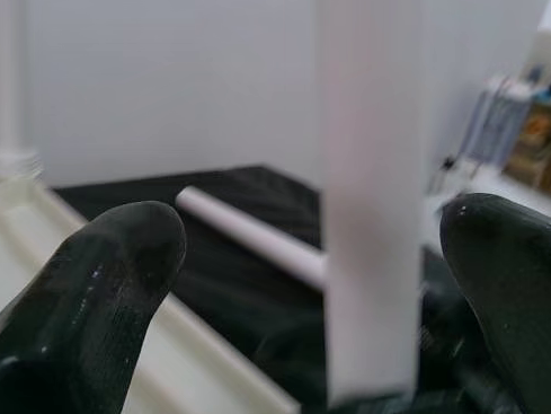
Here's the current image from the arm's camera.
(1) How far apart are pixel (536, 230) and the loose white tube at pixel (243, 234) in real space, point to point? A rough figure will do.
Solution: 47cm
(2) Are the camera and the loose white tube at pixel (243, 234) separated by more than 40cm?
Solution: Yes
(3) Checking: how far is pixel (536, 230) from my camera right now? A rough figure will do.
Solution: 8cm
(4) Work out which of pixel (230, 219) and pixel (76, 285) is closer to the camera.
Solution: Pixel (76, 285)
